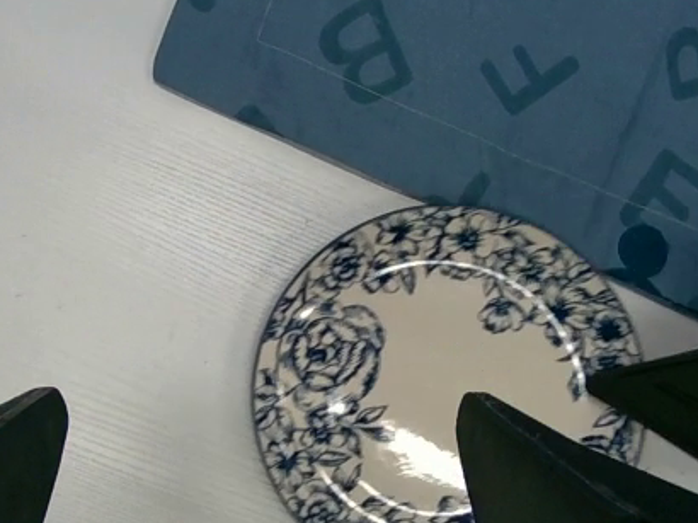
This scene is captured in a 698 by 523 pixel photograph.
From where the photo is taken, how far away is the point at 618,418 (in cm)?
37.8

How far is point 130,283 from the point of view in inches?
14.63

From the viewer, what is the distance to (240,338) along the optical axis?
382 mm

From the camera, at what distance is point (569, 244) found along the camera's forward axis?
1.411ft

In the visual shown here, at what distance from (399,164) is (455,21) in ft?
0.310

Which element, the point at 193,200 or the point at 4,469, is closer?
the point at 4,469

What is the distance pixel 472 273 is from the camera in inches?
15.65

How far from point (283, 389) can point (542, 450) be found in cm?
28.4

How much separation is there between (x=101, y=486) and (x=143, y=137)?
202 millimetres

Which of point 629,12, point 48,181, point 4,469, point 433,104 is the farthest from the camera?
point 629,12

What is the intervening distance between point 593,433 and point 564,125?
0.188 meters

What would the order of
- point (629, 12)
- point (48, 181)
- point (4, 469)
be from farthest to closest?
point (629, 12) → point (48, 181) → point (4, 469)

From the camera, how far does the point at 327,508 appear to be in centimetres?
37.2

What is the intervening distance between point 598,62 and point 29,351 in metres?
0.385

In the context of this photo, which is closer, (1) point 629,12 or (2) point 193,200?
(2) point 193,200

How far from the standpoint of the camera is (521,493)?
10.9 centimetres

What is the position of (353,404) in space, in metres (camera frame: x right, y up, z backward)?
(0.002, -0.083, -0.384)

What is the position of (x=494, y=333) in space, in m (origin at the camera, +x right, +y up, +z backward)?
(0.084, -0.042, -0.395)

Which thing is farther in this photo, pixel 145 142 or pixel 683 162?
pixel 683 162

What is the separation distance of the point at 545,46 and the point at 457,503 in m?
0.282

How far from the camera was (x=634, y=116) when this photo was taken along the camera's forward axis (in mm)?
444

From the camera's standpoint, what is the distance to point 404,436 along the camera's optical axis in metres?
0.387

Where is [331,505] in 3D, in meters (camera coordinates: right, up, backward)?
(-0.010, -0.140, -0.373)
